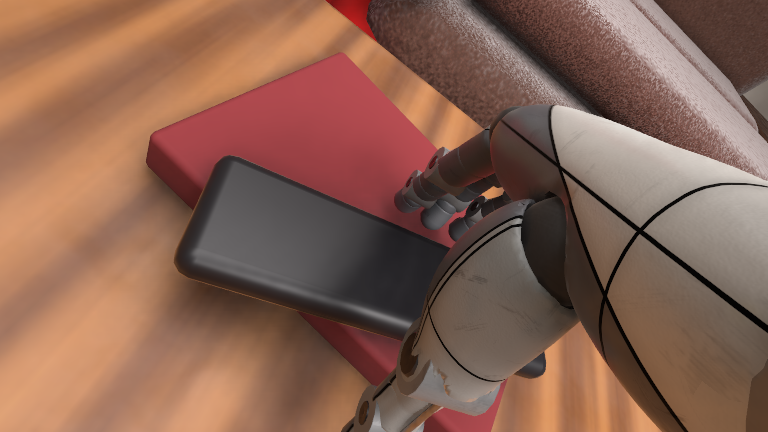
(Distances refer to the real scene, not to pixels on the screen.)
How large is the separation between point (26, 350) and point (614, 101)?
38.26 inches

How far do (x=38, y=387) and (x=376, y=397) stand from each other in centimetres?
11.9

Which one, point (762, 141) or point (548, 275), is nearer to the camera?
point (548, 275)

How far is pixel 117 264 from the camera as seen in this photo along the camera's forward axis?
0.170 m

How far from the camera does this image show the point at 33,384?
0.456ft

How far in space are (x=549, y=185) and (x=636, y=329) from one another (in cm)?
3.7

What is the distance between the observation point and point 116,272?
169 millimetres

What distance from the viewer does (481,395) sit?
4.08 inches

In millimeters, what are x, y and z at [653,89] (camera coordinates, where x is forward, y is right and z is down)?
(814, 552, -259)

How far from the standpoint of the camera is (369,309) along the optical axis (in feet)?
0.576

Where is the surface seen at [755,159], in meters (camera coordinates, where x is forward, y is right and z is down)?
(0.936, 0.875, -0.133)

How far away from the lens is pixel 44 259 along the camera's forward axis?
0.157 meters

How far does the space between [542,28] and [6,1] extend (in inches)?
31.80

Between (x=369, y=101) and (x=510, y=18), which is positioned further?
(x=510, y=18)

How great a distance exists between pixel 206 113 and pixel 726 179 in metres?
0.203

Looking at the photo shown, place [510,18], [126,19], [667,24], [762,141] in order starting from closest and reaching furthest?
[126,19] < [510,18] < [762,141] < [667,24]

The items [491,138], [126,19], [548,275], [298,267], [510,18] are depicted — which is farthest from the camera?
[510,18]

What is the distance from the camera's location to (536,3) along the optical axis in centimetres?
75.4

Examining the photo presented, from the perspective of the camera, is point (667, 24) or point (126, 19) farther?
point (667, 24)

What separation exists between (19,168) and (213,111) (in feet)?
0.270

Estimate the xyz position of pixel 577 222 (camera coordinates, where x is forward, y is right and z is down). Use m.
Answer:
(0.074, 0.036, 0.001)

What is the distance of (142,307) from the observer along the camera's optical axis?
16.8cm

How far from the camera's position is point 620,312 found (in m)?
0.061
